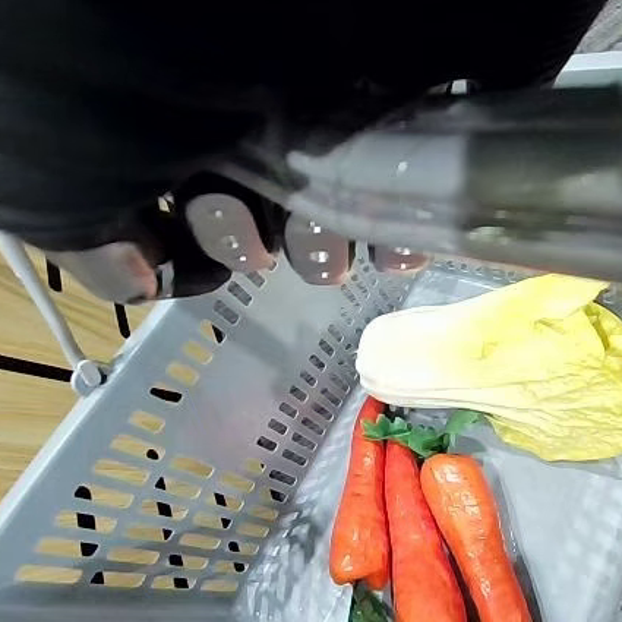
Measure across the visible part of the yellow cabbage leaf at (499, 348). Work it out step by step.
Actual size ≈ 8.8 cm
Edge pixels: (499, 289), (499, 436)
Apparent size = 436 - 289 = 147 px
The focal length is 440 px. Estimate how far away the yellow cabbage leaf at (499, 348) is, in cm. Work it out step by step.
Distance from the camera = focal length × actual size / apparent size = 440 × 8.8 / 147 = 26.3 cm
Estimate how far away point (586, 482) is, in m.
0.247
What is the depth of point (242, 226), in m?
0.081
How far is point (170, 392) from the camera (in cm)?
23.7
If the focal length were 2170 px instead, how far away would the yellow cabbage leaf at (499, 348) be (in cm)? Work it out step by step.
Distance from the camera = focal length × actual size / apparent size = 2170 × 8.8 / 147 = 129.9 cm
